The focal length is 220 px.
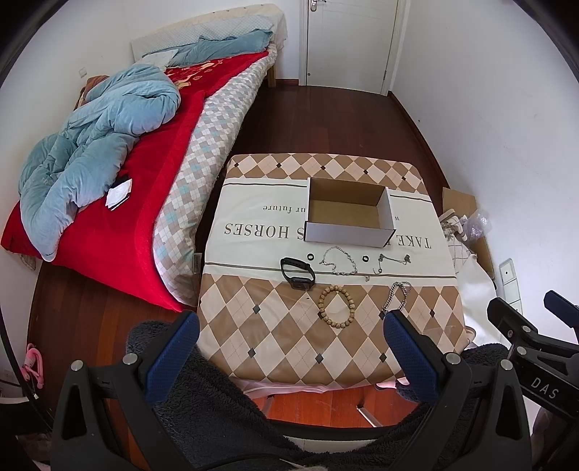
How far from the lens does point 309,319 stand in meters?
0.393

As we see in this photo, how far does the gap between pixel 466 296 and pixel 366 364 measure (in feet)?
1.992

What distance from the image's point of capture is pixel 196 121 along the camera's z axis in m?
0.664

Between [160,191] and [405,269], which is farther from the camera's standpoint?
[160,191]

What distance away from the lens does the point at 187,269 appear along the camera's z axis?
498 mm

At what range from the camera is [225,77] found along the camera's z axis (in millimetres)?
887

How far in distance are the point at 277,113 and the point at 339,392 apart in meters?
1.843

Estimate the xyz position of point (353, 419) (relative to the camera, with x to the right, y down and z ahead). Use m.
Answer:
(0.234, 0.646, 0.621)

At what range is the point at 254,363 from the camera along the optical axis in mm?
354

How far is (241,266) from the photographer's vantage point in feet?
1.460

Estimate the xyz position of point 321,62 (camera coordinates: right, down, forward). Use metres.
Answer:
(0.292, -1.783, 1.609)

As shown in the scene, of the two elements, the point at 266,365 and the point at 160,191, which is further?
the point at 160,191

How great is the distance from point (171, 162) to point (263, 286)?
44.6 centimetres

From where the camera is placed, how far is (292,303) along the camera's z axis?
0.407m

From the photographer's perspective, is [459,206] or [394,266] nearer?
[394,266]

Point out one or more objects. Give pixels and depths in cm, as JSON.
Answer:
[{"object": "bed", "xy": [151, 211], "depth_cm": 45.4}]

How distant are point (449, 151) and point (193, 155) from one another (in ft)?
4.569

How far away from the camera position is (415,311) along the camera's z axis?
39.4cm
